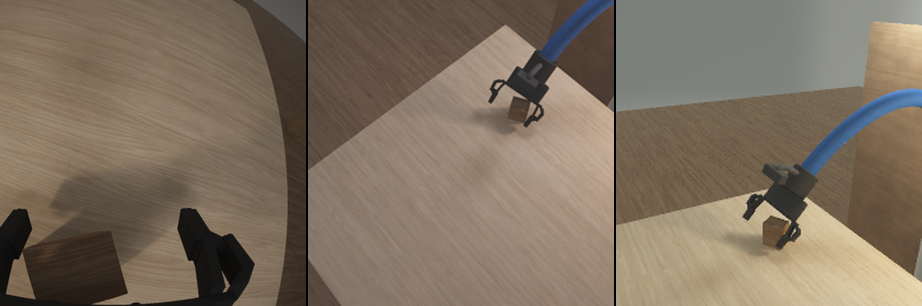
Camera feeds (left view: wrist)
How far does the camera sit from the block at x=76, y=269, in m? It's roughly 0.102 meters from the lens.
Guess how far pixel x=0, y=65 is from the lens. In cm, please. Close to 18.9 centimeters.
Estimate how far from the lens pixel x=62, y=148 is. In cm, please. Its depth is about 18.6 centimeters.
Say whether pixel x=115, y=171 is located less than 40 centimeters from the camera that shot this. Yes
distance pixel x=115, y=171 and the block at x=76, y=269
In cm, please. Somewhere around 10.7 centimeters.
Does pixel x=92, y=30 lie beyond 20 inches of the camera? No
